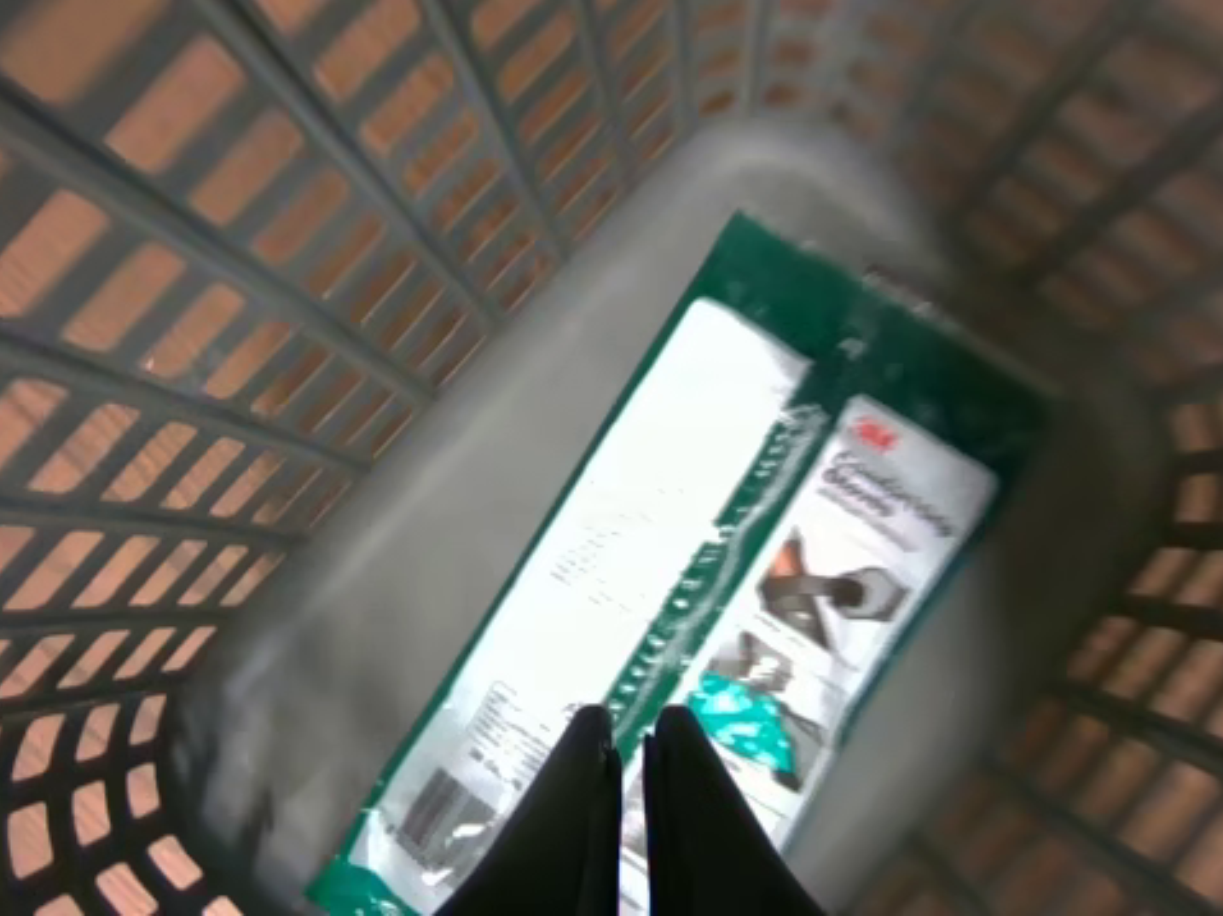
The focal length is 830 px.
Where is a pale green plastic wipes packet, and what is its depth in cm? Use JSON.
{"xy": [807, 456], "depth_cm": 30.4}
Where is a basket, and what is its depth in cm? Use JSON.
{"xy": [249, 249], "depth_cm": 18.3}
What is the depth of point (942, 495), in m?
0.30
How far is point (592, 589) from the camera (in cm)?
30.0
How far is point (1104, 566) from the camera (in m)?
0.29
